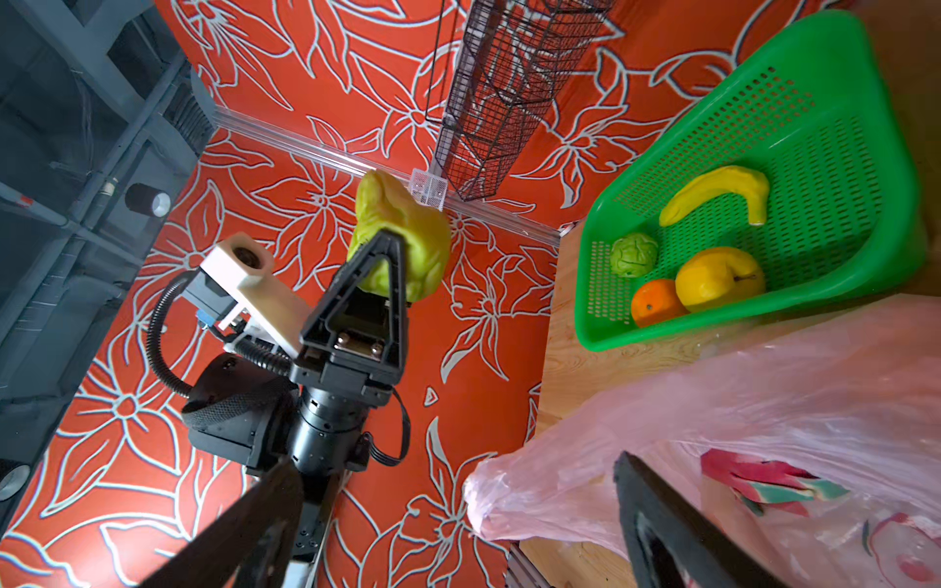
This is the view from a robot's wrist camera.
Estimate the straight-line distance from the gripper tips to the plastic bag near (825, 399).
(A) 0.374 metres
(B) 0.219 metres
(B)
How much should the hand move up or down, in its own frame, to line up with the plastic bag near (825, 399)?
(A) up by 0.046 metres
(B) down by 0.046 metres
(B)
